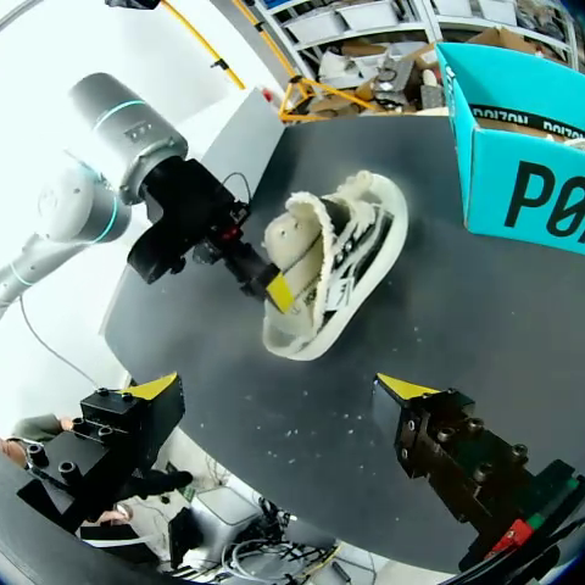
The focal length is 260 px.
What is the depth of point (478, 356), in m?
0.203
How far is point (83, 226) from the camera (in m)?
0.219
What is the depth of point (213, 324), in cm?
40.7
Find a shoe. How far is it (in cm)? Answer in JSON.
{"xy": [333, 244], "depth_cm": 23.8}
